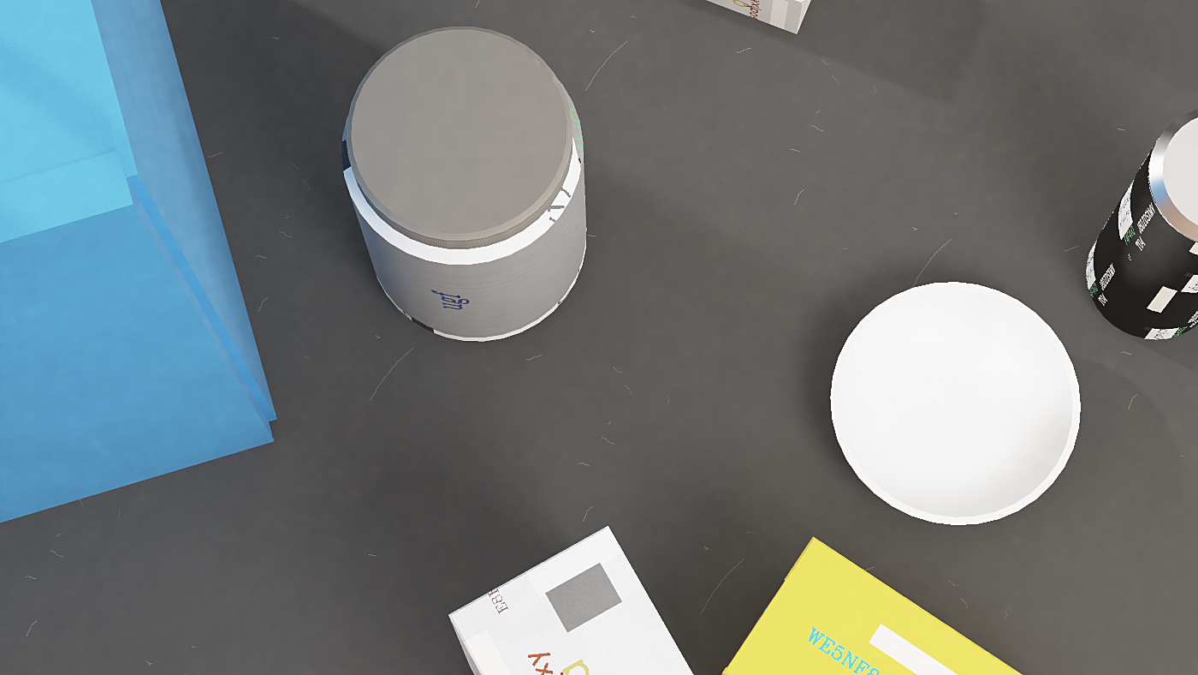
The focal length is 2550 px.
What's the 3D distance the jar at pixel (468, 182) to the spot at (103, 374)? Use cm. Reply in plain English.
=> The distance of the jar at pixel (468, 182) from the spot at (103, 374) is about 14.5 centimeters.
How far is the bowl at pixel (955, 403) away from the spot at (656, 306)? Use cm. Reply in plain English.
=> A straight line from the bowl at pixel (955, 403) to the spot at (656, 306) would be 12.5 centimeters long.
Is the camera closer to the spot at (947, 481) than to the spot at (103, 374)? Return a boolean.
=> false
